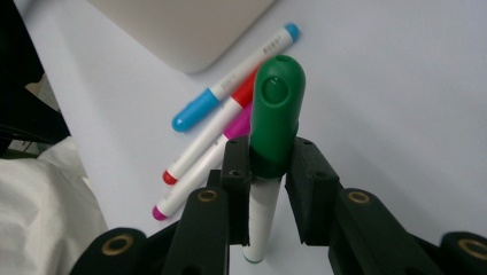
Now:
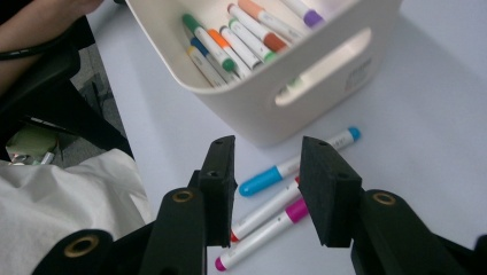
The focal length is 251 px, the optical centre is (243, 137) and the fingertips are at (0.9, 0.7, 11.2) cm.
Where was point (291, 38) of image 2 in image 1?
out of view
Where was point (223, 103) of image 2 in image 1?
out of view
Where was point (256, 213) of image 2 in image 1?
[192, 145]
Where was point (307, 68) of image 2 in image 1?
out of view
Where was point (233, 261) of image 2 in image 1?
[172, 206]
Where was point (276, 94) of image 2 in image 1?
out of view
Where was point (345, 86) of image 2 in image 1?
out of view
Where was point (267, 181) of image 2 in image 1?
[202, 108]
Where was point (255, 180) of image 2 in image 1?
[189, 109]
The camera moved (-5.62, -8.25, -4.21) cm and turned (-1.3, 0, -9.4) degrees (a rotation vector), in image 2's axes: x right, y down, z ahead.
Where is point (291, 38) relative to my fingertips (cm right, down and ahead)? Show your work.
In image 1: out of view, so can't triangulate
Depth ≈ 29.7 cm
Right of the camera = (x − centre x) × depth / focal length = (291 − 243) × 29.7 / 251 = 5.7 cm
Down from the camera = (y − centre y) × depth / focal length = (38 − 137) × 29.7 / 251 = -11.7 cm
From the fingertips = (right, down, depth) − fingertips = (5.7, -11.7, 29.7) − (0.9, 0.7, 11.2) = (4.8, -12.4, 18.5) cm
Between the fingers? no
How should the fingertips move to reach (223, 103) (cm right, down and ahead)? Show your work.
In image 1: out of view, so can't triangulate
Depth ≈ 16.3 cm
Right of the camera = (x − centre x) × depth / focal length = (223 − 243) × 16.3 / 251 = -1.3 cm
Down from the camera = (y − centre y) × depth / focal length = (103 − 137) × 16.3 / 251 = -2.2 cm
From the fingertips = (right, down, depth) − fingertips = (-1.3, -2.2, 16.3) − (0.9, 0.7, 11.2) = (-2.2, -2.9, 5.1) cm
Between the fingers? no
